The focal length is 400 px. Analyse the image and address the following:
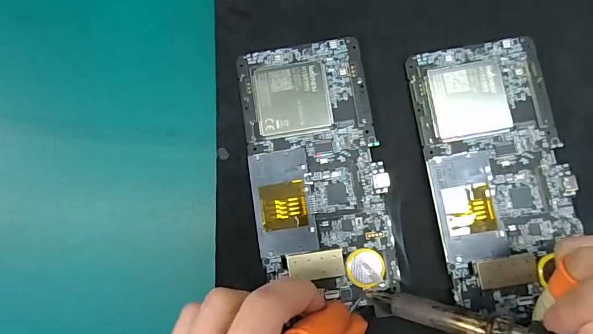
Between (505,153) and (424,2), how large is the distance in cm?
10.0

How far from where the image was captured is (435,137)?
0.23m

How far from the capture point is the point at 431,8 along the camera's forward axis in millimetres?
237

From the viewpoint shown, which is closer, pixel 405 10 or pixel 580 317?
pixel 580 317

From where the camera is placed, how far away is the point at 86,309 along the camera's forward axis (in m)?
0.51

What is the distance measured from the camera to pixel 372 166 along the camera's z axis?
8.87 inches

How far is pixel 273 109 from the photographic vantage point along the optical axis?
22.9 cm

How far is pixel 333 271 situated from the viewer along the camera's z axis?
0.706ft

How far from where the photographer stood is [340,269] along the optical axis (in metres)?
0.21

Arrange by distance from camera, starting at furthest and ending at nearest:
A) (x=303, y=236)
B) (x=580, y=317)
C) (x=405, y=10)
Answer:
(x=405, y=10)
(x=303, y=236)
(x=580, y=317)

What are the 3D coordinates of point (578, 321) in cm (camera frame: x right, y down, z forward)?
(9.8, 5.4, 14.0)

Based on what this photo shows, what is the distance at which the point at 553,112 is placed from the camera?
223 mm

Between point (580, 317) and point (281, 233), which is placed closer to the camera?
point (580, 317)

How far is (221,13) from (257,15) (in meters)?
0.02

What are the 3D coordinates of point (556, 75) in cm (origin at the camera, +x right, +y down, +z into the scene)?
(14.7, -5.2, 22.8)

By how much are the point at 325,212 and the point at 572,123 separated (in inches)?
5.72

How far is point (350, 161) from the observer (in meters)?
0.23

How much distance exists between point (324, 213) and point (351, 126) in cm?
5.2

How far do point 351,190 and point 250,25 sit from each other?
11.7 cm

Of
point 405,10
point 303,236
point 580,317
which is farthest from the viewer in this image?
point 405,10

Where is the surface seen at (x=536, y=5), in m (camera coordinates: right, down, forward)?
(0.141, -0.095, 0.236)

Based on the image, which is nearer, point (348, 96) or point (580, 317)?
point (580, 317)

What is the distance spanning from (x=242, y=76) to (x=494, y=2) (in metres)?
0.15
